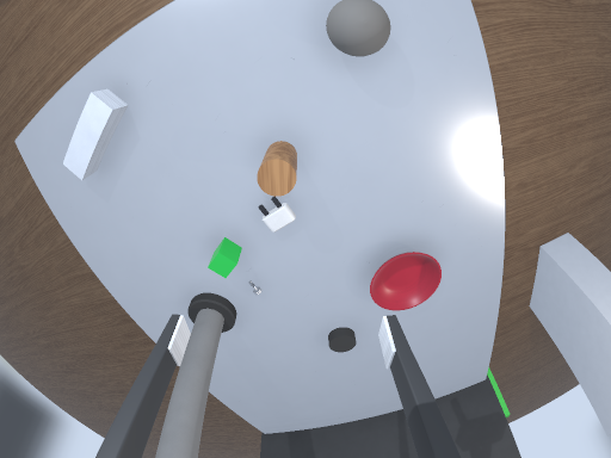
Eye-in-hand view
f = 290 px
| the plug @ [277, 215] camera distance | 397 mm |
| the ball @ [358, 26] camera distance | 235 mm |
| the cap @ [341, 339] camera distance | 524 mm |
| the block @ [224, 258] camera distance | 402 mm |
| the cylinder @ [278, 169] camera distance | 296 mm |
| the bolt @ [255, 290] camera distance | 474 mm |
